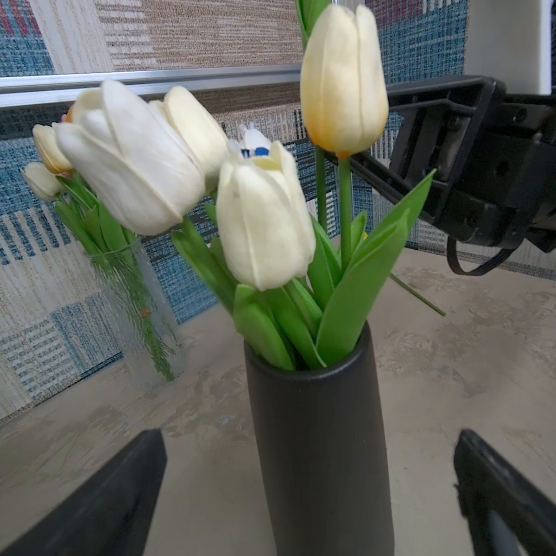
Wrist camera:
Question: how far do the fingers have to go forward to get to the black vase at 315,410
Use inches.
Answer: 2 inches.

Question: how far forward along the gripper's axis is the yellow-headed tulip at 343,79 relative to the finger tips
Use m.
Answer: 0.06 meters.

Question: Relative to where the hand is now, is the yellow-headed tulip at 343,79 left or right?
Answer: Right.

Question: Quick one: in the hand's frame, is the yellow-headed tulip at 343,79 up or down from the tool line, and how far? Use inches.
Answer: Up: 4 inches.

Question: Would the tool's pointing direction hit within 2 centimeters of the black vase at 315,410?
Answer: No.

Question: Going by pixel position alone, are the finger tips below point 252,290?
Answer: Yes.

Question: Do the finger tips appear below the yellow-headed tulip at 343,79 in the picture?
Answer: Yes.

